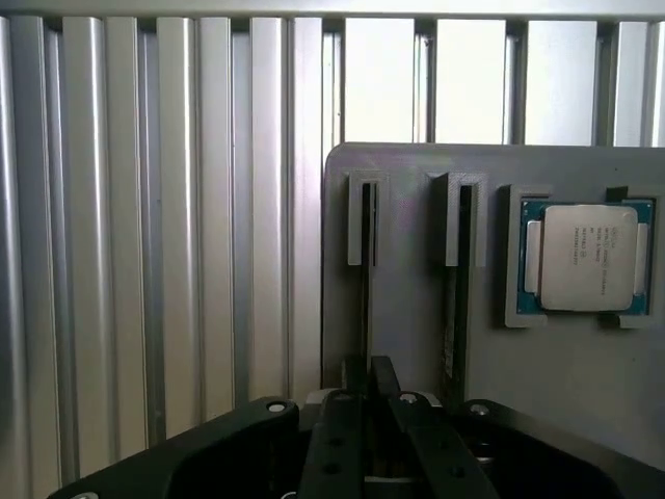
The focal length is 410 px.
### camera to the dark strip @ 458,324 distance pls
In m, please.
0.156

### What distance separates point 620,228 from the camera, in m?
0.159

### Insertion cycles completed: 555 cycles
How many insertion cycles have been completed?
555 cycles.

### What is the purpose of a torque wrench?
A torque wrench is used to tighten a fastener to a specified torque.

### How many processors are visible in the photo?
There is one processor visible.

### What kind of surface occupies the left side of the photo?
A ridged, silvery metal surface.

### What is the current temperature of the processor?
The temperature of the processor cannot be determined from the photo.

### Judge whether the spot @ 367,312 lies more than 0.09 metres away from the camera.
Yes.

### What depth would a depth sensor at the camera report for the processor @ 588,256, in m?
0.160

